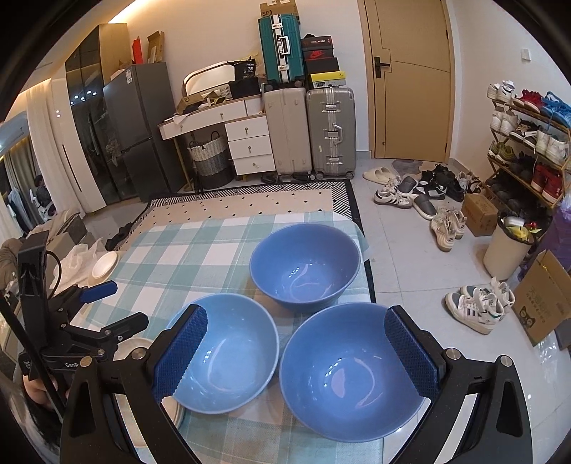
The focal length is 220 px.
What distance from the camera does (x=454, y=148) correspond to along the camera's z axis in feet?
6.693

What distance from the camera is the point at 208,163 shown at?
1.928 meters

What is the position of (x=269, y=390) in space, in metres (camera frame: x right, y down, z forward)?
(-0.042, 0.225, 0.291)

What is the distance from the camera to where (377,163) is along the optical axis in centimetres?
216.1

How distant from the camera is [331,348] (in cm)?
30.2

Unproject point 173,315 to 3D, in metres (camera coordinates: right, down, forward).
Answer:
(-0.273, 0.151, 0.416)

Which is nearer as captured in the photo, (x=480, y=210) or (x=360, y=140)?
(x=480, y=210)

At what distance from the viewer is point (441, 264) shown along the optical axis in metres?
1.056

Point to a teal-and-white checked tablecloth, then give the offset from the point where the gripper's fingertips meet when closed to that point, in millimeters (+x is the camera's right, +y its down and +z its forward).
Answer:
(171,264), offset (-353, 10, 416)

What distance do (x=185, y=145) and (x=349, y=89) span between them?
1807 millimetres

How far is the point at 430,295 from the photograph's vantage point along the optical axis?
92.8 centimetres

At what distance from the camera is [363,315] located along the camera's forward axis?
294mm

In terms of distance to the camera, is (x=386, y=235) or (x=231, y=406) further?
(x=386, y=235)

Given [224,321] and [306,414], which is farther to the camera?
[224,321]

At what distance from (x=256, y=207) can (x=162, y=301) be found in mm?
1346

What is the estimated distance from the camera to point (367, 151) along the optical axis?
7.523 feet

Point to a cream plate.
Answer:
(132, 421)

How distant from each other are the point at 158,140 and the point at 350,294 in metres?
2.403

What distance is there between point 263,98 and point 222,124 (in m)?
0.649
